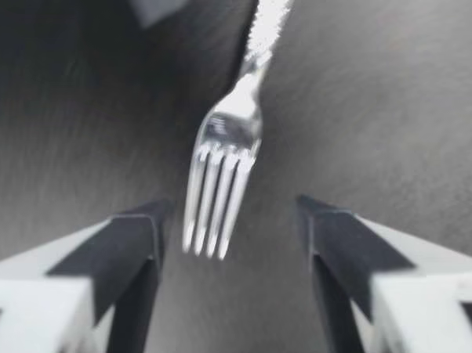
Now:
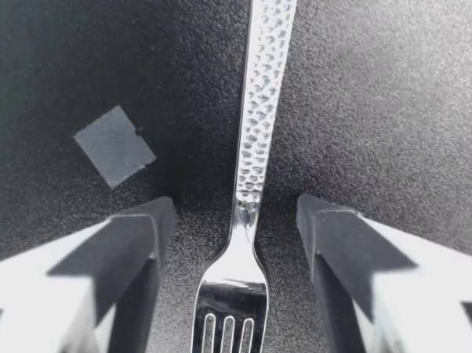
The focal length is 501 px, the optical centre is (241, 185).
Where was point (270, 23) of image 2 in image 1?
out of view
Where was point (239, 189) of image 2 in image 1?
[251, 42]
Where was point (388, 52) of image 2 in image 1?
out of view
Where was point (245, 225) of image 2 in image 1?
[251, 73]
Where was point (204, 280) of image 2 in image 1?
[214, 112]
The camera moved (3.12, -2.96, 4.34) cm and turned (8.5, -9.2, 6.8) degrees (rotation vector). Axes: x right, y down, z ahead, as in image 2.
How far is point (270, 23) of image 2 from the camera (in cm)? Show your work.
Same point in image 1: out of view, so can't triangulate
Estimated depth ≈ 13.9 cm
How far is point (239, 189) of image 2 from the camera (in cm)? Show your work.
Same point in image 1: (251, 42)
Lens distortion: small
With the camera's turn undone = (251, 42) rotated by (-8.5, 9.2, -6.8) degrees = (318, 113)
Parallax in x = 318 - 239 = 79 px
Pixels from centre = 318 - 241 = 77 px
Depth = (focal length · move right - pixels from centre · move ahead) / parallax = (501 · 3.12 - 77 · 4.34) / 79 = (1563.12 - 334.18) / 79 = 1228.94 / 79 = 15.6 cm
